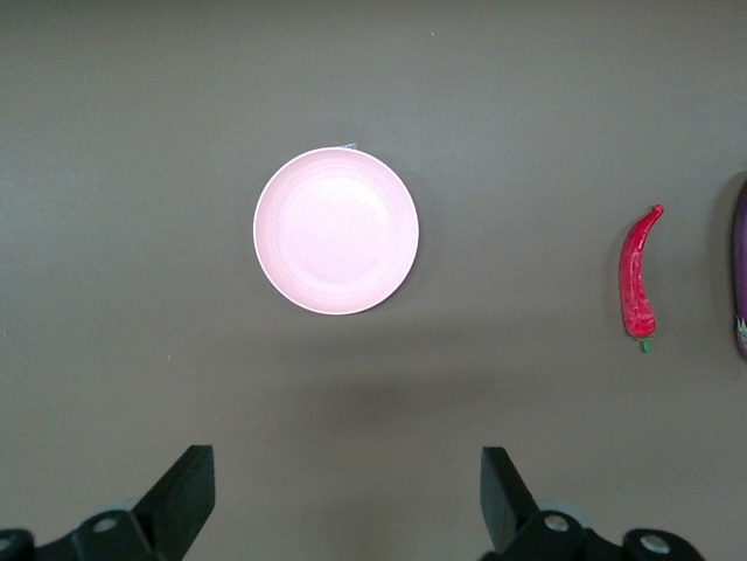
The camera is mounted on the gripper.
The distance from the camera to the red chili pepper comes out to 53.8 cm.
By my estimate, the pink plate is 55.6 cm from the camera.
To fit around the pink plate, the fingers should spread 19.9 cm.
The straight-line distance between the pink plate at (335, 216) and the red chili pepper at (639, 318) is 38.6 cm.
